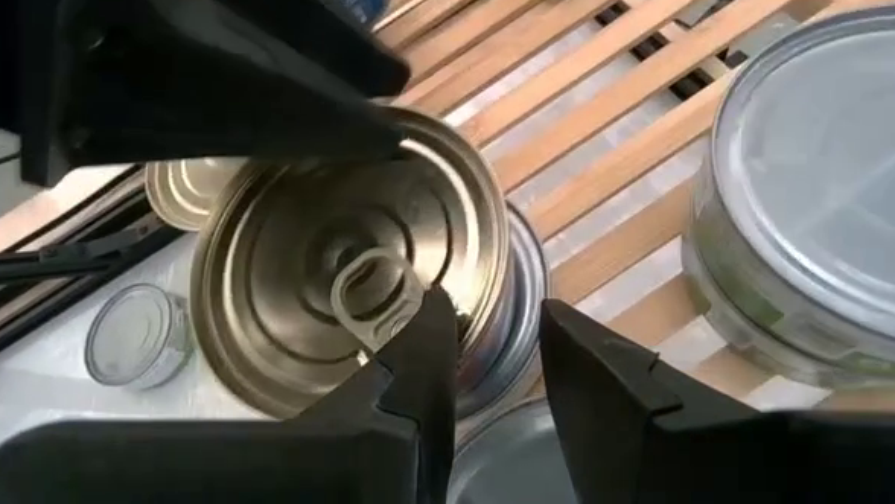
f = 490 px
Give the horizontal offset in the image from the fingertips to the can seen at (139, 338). Left by 27.0 cm
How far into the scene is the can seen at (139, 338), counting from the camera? Approx. 40.3 cm
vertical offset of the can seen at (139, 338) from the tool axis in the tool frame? Down by 16.9 cm
